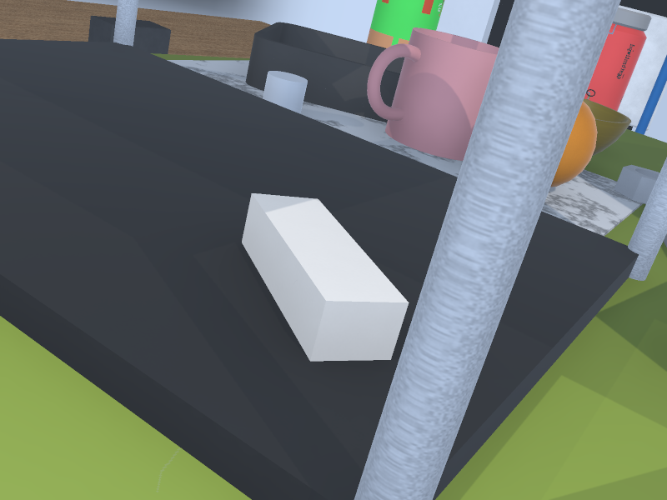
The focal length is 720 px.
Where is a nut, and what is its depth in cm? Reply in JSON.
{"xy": [636, 182], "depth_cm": 57.0}
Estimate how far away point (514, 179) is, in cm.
12.1
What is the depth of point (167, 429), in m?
0.197
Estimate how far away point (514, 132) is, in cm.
11.9
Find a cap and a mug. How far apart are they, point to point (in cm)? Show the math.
Cap: pixel (285, 90), depth ~ 55.1 cm
Mug: pixel (434, 91), depth ~ 53.9 cm
Offset in the image plane ~ 11.3 cm
Depth offset = 55.1 - 53.9 = 1.2 cm
Straight-line distance = sqrt(offset in the image plane**2 + depth offset**2) = sqrt(11.3**2 + 1.2**2) = 11.4 cm
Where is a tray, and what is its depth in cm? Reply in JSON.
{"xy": [321, 69], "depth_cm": 60.8}
